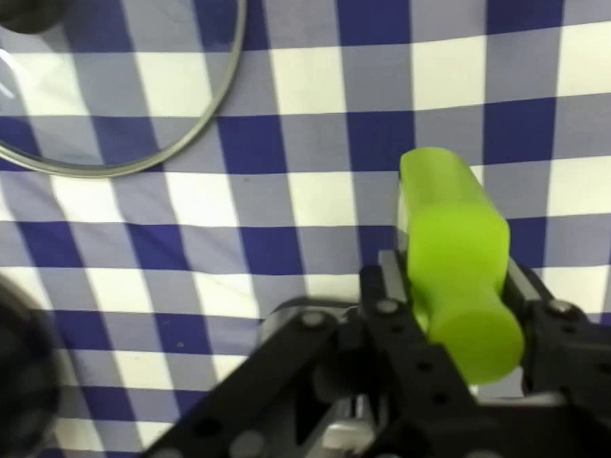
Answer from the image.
The depth at the bottle located at x=457, y=248 is fifteen centimetres.
The bottle located at x=457, y=248 and the point at x=202, y=239 sit about twenty-seven centimetres from each other.
Along the optical axis, the point at x=202, y=239 is offset behind the point at x=558, y=414 by thirty centimetres.
The distance separating the point at x=526, y=294 and the point at x=132, y=266 is roughly thirty-four centimetres.
The point at x=385, y=174 lies at a distance from the point at x=558, y=414 of about twenty-six centimetres.
A straight line from the point at x=104, y=138 to the point at x=268, y=156 would be twelve centimetres long.
Depth comparison of the point at x=385, y=174 and the point at x=132, y=266: the farther is the point at x=132, y=266.
Checking the point at x=104, y=138 against the point at x=526, y=294, the one with less depth is the point at x=526, y=294.
